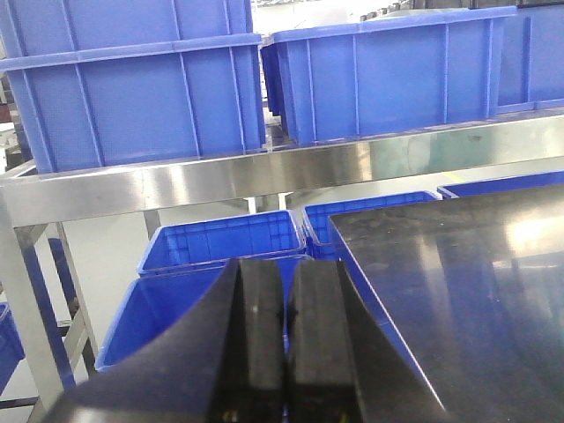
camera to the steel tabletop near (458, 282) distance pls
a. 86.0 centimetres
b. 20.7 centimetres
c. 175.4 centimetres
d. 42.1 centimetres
d. 42.1 centimetres
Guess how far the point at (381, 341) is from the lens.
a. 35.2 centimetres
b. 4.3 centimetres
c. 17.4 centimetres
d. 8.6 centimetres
d. 8.6 centimetres
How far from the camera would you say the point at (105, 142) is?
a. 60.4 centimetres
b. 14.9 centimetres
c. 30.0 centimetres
a. 60.4 centimetres
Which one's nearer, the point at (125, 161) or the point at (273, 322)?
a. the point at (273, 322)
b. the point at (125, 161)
a. the point at (273, 322)
